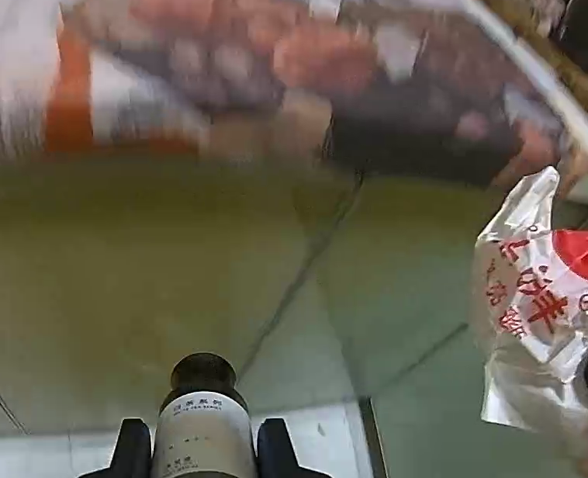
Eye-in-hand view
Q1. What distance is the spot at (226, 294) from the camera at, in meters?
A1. 0.465 meters.

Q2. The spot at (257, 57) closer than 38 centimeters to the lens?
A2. Yes.

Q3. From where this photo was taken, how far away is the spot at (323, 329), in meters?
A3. 0.599 meters.

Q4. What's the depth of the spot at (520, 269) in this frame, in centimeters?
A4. 15.1 centimeters.

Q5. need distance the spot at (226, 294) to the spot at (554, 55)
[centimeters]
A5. 46.8 centimeters.

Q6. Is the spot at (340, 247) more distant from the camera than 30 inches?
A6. No.

